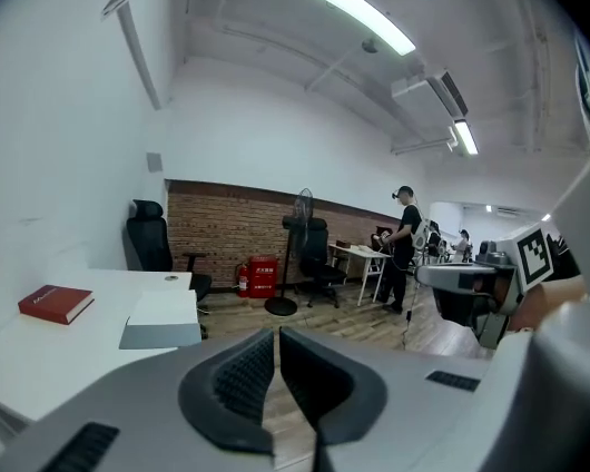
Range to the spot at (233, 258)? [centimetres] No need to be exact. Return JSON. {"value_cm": 205}
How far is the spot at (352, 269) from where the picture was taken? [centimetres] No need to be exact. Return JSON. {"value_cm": 308}
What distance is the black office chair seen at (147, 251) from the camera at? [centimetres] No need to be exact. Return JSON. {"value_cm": 106}
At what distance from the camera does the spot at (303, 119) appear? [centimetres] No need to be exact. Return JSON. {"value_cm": 211}
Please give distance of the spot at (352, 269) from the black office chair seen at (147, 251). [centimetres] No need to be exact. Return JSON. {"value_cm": 309}
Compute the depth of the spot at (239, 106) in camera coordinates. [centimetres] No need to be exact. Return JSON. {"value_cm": 169}
